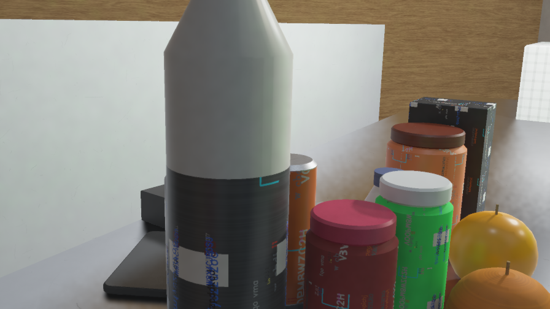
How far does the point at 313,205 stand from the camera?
1.657 feet

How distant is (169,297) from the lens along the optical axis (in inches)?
16.27

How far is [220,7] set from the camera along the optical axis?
0.353 meters

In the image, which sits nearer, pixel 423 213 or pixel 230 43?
pixel 230 43

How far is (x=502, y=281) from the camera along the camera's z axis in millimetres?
411

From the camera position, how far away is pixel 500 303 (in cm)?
39.8

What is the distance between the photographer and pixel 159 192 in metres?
0.711

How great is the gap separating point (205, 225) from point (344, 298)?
0.362 ft

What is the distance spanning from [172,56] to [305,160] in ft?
0.603

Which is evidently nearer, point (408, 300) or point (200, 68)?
point (200, 68)

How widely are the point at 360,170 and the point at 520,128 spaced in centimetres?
65.6

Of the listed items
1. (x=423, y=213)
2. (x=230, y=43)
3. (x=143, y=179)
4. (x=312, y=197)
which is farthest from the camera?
(x=143, y=179)

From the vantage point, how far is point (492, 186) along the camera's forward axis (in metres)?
0.922

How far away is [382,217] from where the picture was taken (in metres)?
0.405

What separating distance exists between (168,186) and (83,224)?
0.652 metres

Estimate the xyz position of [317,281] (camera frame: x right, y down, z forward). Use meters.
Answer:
(0.030, 0.090, 0.405)

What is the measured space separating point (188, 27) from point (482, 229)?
33.9 centimetres

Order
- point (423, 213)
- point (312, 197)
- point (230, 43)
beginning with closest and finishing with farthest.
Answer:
point (230, 43) → point (423, 213) → point (312, 197)

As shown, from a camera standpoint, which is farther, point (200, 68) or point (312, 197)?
point (312, 197)

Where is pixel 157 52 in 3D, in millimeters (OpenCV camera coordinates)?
(-225, -196, 1086)

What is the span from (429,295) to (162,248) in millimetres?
303

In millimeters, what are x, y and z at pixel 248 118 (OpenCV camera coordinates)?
(-17, -23, 356)

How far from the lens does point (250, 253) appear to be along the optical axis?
37.8 centimetres
